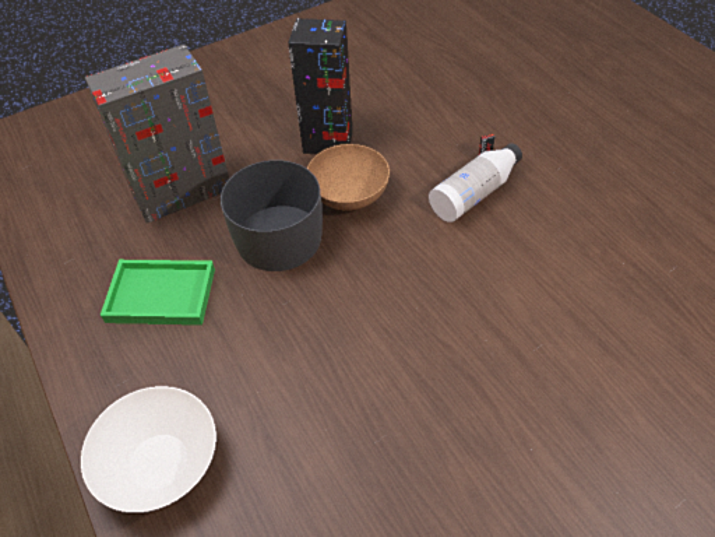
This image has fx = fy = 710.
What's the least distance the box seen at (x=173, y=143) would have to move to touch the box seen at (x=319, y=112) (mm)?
124
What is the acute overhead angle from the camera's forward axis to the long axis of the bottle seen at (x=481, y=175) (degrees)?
50
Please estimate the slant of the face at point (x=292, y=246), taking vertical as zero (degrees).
3
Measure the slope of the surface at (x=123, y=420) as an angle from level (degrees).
46
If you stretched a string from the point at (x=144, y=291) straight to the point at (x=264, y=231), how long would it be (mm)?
188
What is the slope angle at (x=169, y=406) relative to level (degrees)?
46
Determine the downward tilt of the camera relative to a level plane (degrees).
51
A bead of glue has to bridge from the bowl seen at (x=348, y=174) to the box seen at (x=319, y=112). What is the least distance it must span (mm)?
25
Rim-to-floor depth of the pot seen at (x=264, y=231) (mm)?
82
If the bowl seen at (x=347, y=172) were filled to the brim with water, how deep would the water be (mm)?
41
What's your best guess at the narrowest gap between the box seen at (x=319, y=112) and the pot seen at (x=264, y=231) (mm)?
108
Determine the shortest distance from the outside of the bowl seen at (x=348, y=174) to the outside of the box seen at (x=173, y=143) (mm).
116
